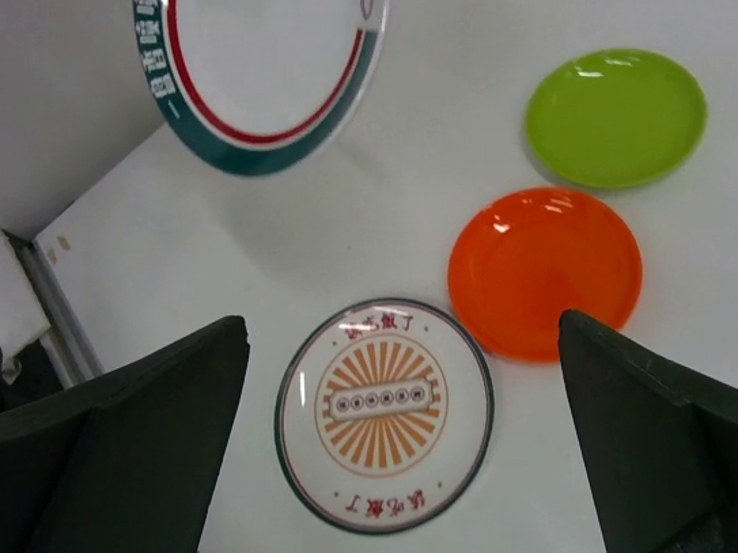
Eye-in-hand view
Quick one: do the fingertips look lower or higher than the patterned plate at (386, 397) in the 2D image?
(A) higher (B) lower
A
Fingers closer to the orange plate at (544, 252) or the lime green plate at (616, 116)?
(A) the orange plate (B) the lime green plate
A
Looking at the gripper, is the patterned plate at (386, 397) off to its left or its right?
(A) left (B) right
A
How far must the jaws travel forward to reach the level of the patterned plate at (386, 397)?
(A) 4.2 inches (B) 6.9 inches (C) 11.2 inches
A
